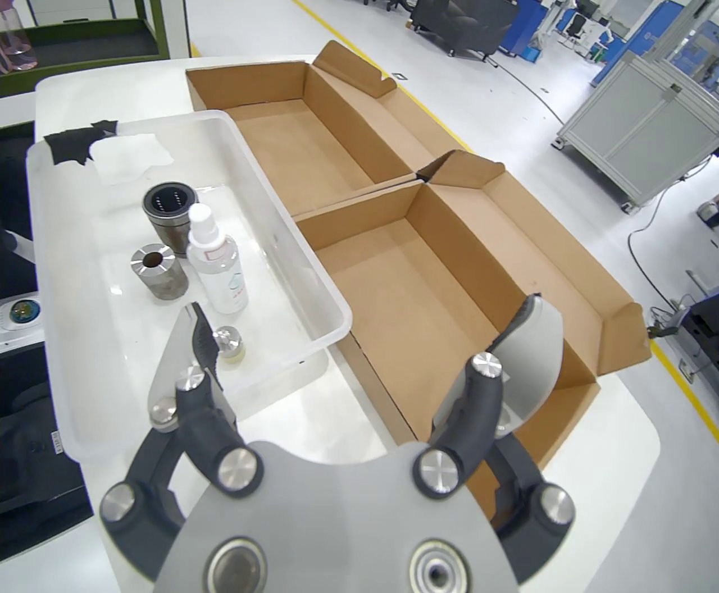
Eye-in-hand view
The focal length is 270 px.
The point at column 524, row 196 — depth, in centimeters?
47.7 cm
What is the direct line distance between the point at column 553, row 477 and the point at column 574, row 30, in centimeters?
772.0 cm
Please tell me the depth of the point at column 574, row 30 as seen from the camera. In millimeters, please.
4506 mm
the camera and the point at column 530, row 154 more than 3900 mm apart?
No
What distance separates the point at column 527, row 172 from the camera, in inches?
72.3 in
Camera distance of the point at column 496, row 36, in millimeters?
2705 mm
